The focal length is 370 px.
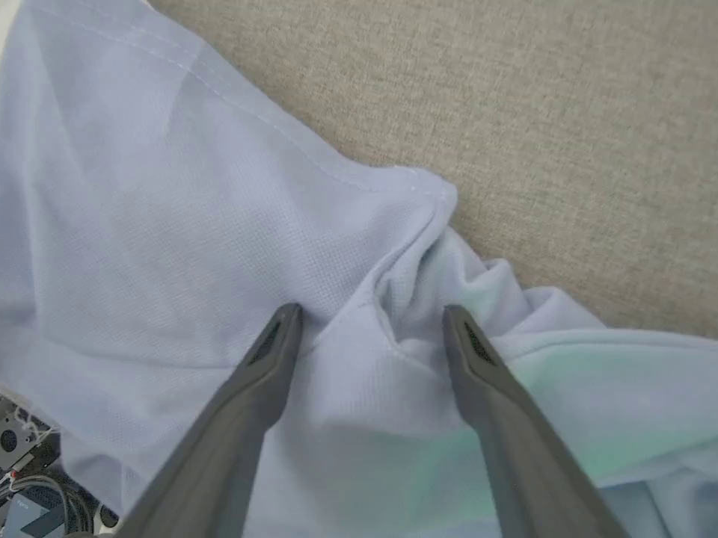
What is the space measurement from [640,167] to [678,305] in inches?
1.92

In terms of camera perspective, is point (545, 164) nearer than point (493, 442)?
No

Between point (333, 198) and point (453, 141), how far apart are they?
0.050 metres

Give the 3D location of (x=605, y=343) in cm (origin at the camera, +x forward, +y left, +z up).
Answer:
(10.0, -6.9, -2.1)

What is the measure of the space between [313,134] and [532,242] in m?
0.085

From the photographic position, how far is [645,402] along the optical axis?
0.101 meters

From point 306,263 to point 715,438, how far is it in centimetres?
12.9

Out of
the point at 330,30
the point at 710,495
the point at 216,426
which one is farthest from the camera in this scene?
the point at 330,30

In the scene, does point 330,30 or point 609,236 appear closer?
point 609,236

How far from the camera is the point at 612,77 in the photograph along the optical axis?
0.126m

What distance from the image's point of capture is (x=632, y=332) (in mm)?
100

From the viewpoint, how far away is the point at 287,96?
0.474ft

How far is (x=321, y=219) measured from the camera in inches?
4.43

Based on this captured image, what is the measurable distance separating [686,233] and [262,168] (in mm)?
141

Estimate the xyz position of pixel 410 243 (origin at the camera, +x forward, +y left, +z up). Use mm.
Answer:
(108, -15, 7)

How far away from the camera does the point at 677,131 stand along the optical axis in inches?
4.76

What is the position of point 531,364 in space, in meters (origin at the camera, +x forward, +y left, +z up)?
(0.103, -0.049, -0.027)

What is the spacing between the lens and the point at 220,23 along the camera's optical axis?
0.499ft

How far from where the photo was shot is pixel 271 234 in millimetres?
113

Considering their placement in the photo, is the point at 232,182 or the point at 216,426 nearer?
the point at 216,426

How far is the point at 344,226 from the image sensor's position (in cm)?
11.2

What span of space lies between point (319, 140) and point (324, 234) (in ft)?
0.128

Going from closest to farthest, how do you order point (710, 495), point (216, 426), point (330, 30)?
point (216, 426), point (710, 495), point (330, 30)
